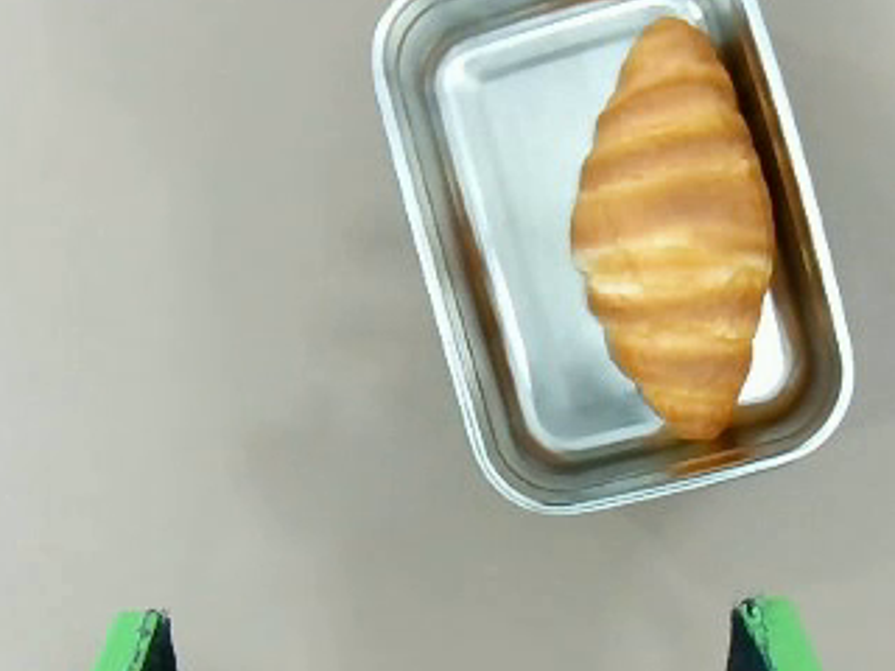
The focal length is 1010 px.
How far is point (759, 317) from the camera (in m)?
0.33
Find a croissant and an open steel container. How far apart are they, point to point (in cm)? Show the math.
Croissant: pixel (672, 216), depth ≈ 32.3 cm
Open steel container: pixel (448, 267), depth ≈ 34.5 cm
Difference in the image plane ≈ 7.4 cm
Depth difference = 34.5 - 32.3 = 2.2 cm
Distance = √(difference in the image plane² + depth difference²) = √(7.4² + 2.2²) = 7.7 cm
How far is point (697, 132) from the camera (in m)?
0.32
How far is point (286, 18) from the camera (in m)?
0.39
